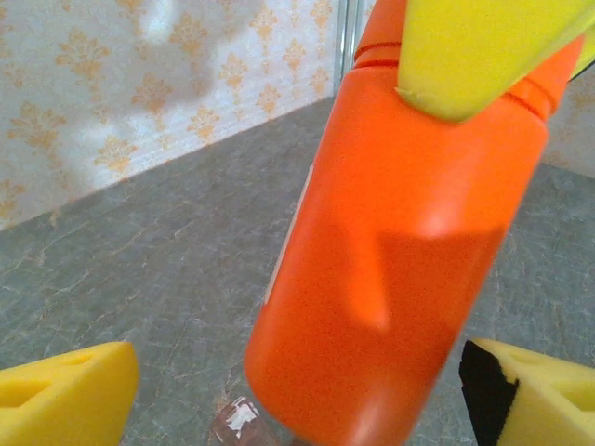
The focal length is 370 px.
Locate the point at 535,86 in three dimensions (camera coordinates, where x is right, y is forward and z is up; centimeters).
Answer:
(4.9, 7.3, 2.8)

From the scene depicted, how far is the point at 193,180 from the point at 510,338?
407 mm

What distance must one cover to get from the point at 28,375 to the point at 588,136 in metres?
0.702

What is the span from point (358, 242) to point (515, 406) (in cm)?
4.4

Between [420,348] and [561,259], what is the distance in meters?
0.389

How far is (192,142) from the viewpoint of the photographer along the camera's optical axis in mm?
570

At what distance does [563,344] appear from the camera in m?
0.301

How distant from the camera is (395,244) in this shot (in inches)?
3.11

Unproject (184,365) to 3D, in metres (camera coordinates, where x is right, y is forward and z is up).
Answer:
(-0.085, 0.285, -0.111)

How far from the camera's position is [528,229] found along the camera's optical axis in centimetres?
42.2

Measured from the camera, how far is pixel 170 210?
448 millimetres

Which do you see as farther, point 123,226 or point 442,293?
point 123,226

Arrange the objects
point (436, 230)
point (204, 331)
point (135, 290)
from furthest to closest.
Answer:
point (135, 290) > point (204, 331) > point (436, 230)

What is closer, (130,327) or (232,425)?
(232,425)

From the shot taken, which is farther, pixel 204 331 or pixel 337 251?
pixel 204 331

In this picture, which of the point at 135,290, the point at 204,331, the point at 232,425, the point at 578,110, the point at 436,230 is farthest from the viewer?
the point at 578,110

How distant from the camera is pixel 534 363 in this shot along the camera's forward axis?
7.5cm

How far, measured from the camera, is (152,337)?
0.305 metres

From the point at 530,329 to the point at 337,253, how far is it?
0.312 m

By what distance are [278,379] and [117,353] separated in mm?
39

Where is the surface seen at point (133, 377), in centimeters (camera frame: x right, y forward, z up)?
(-4.0, 9.0, -3.8)

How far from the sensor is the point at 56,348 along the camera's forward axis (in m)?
0.295

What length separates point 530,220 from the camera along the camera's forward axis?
0.433 meters
